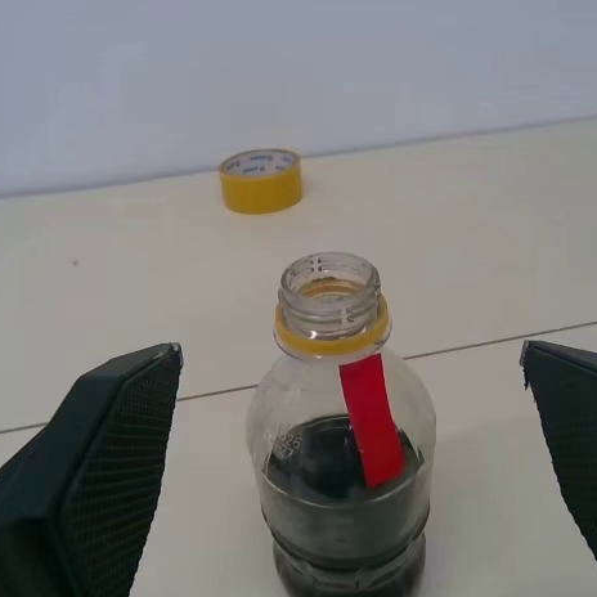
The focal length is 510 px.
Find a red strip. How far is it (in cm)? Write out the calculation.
Location: (362, 385)
Opposite edges: (352, 425), (391, 416)
Span in the image = √((391 - 352)² + (425 - 416)²) = 40 px
Actual span ≈ 1.2 cm
Distance = focal length · actual span / span in the image = 510 · 1.2 / 40 = 15.3 cm
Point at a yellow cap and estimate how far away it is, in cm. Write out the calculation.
Location: (259, 179)
Opposite edges: (221, 184), (299, 178)
Span in the image = √((299 - 221)² + (184 - 178)²) = 78 px
Actual span ≈ 7.9 cm
Distance = focal length · actual span / span in the image = 510 · 7.9 / 78 = 51.7 cm
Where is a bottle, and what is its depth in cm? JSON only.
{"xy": [331, 318], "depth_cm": 13.7}
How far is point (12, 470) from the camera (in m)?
0.061
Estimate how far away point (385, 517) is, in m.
0.163
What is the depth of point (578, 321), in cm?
33.7
